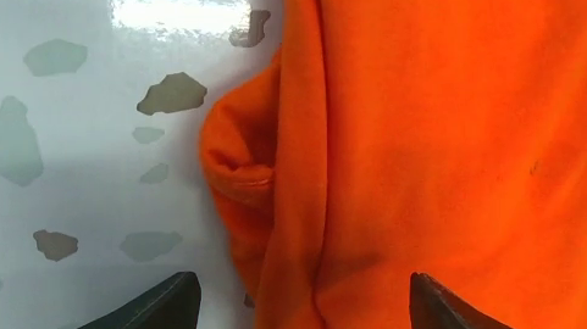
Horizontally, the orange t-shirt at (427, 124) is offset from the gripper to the right.
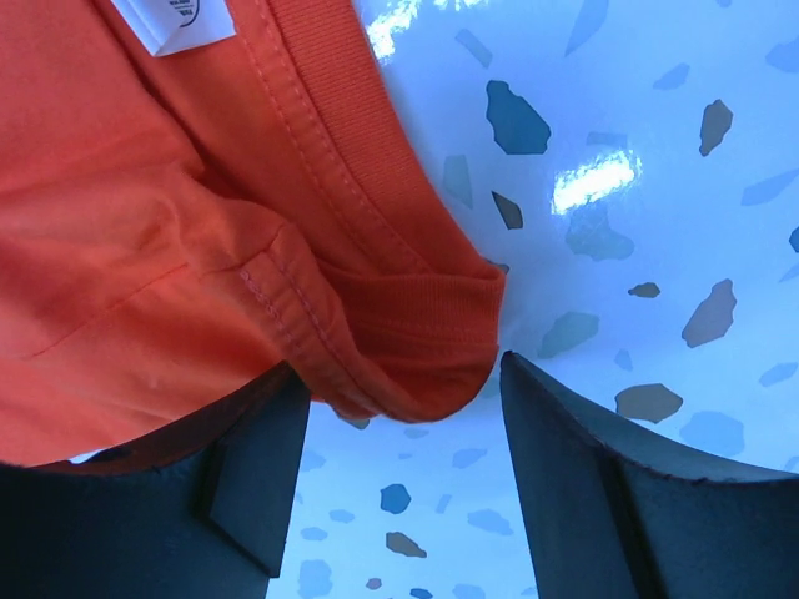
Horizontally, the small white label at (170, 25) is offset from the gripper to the left.
